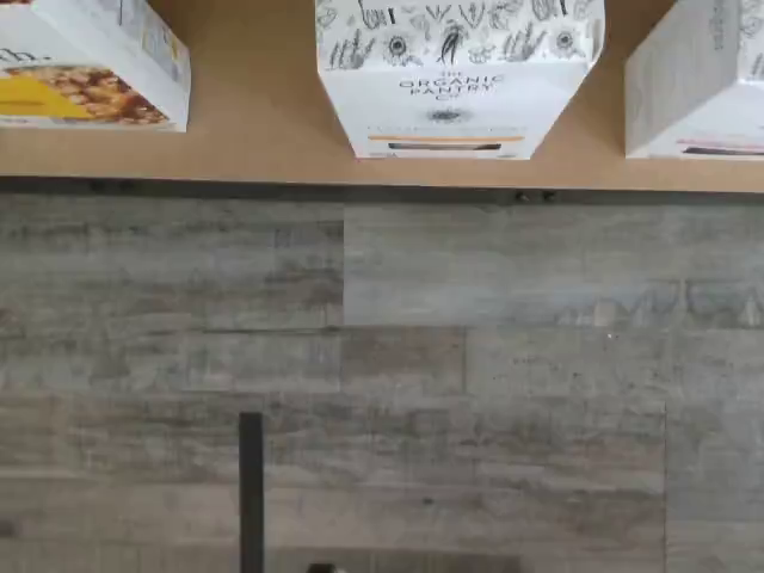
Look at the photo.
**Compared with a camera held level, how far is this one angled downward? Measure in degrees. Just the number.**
87

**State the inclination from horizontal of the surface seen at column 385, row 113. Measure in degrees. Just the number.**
90

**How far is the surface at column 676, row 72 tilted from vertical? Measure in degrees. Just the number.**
1

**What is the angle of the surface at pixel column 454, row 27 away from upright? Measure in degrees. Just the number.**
80

